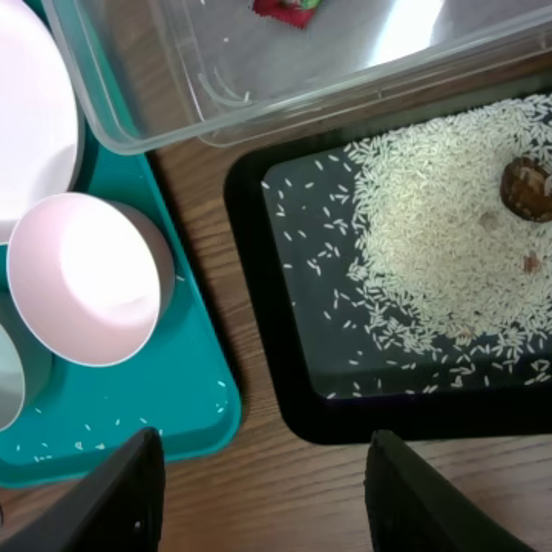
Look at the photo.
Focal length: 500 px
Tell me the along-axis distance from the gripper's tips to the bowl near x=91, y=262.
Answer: 10.3 inches in the pointing direction.
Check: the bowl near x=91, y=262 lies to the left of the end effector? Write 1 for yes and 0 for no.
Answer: 1
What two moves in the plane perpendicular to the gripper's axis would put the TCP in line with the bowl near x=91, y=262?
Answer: It's 5.0 inches to the left and 2.9 inches down in the gripper's frame.
